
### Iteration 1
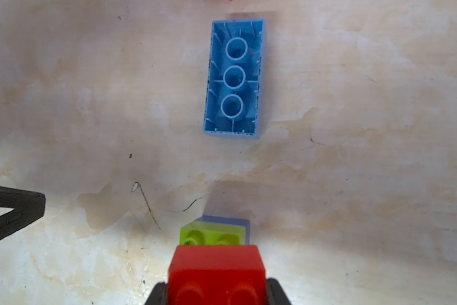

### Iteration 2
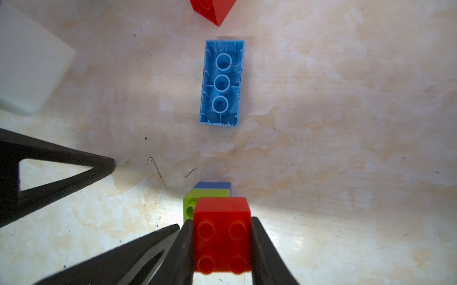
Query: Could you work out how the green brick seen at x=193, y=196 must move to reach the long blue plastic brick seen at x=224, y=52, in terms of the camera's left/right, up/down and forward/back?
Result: right: 0.9 in, up: 4.2 in, forward: 0.6 in
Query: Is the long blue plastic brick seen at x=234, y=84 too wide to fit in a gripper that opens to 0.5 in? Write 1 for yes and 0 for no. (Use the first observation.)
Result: 1
